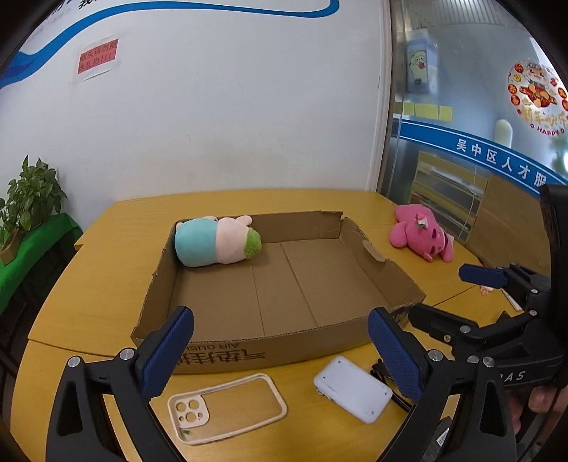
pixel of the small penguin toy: Small penguin toy not found.
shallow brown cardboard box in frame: Yes.
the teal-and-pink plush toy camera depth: 428 millimetres.
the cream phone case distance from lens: 223 millimetres.
